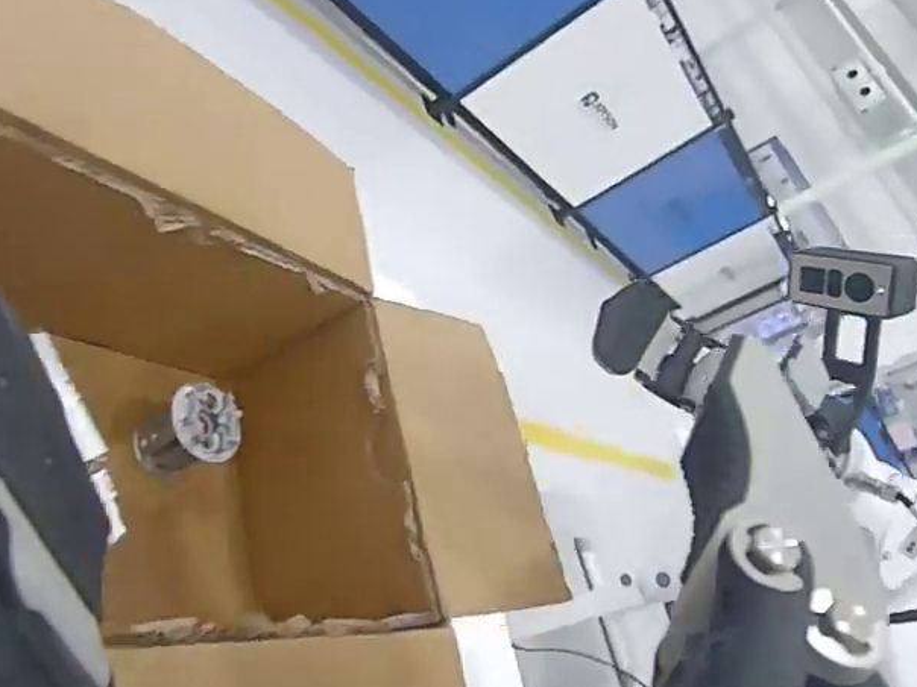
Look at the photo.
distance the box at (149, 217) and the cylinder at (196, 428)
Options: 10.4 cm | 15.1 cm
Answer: 15.1 cm
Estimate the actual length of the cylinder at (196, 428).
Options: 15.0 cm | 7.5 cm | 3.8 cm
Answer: 7.5 cm
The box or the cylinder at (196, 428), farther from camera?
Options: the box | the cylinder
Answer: the cylinder
